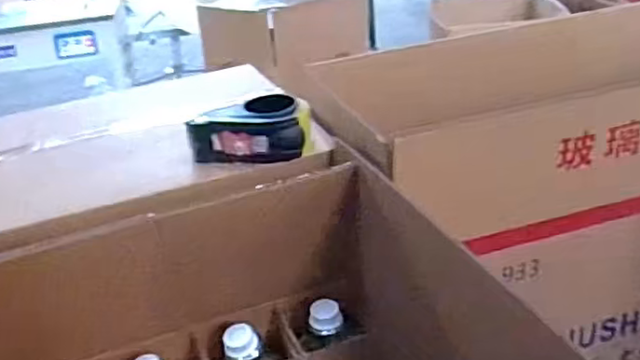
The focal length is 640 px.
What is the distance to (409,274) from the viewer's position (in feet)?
2.303

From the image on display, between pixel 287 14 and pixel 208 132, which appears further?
pixel 287 14

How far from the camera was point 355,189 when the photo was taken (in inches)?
31.31

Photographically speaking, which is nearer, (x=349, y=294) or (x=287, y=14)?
(x=349, y=294)

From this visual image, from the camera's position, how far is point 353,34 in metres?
2.574

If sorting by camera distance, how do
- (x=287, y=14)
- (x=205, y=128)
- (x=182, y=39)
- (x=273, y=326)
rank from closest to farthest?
(x=205, y=128) → (x=273, y=326) → (x=287, y=14) → (x=182, y=39)

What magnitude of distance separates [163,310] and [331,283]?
0.225 m

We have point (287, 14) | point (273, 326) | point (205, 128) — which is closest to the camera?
point (205, 128)

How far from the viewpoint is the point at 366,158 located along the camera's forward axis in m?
0.763

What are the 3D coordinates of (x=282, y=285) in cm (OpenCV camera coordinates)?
(-5.2, 14.0, 86.5)

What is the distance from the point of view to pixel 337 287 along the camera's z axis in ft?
2.789

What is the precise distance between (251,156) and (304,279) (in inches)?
7.18

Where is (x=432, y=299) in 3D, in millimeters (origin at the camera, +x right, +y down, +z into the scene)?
(113, 120, 677)

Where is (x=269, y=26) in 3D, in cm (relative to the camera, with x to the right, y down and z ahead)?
(-19.1, -57.8, 235.8)

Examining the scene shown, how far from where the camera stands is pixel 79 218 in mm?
770

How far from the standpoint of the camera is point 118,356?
826 mm

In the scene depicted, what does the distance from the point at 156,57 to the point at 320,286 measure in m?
2.080

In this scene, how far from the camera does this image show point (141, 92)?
1.262m

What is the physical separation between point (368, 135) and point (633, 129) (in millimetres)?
347

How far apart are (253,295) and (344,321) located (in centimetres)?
12.4

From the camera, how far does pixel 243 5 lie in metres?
2.484

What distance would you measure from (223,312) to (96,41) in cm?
188.8

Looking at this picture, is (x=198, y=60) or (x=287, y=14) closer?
(x=287, y=14)
